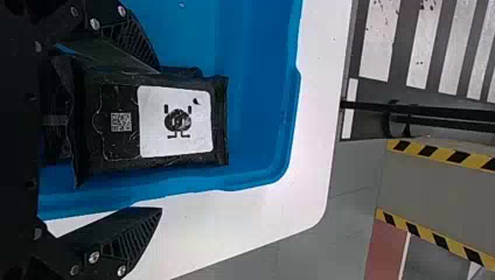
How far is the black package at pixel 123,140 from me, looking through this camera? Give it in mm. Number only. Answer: 192
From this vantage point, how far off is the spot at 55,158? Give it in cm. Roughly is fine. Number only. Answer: 21
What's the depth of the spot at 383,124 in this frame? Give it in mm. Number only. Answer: 2079
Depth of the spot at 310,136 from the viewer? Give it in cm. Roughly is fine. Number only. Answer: 41
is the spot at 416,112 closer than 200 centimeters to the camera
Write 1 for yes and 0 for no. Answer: 1
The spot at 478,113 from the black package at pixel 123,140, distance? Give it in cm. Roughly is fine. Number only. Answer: 138
